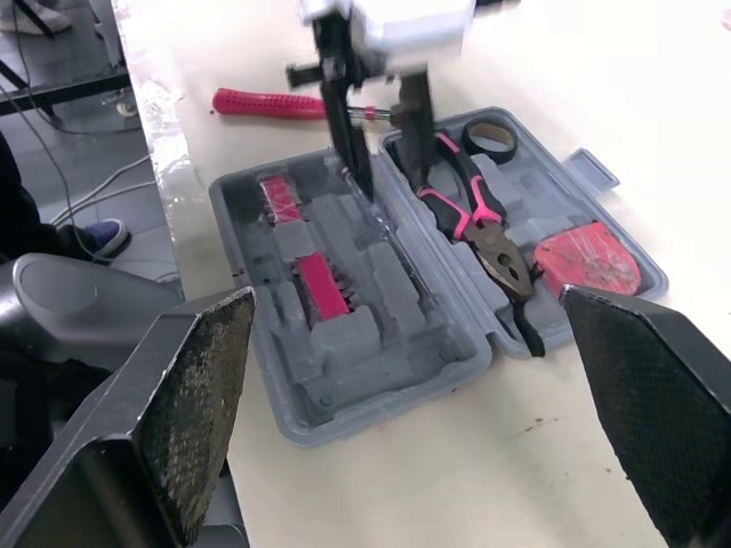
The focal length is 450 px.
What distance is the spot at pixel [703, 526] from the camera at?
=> 6 cm.
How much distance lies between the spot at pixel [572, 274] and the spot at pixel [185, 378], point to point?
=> 26 cm.
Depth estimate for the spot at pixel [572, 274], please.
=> 27 cm.
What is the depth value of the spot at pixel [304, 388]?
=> 24 cm.
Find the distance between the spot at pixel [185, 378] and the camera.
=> 7 cm.
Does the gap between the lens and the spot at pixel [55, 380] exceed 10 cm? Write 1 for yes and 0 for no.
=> 1
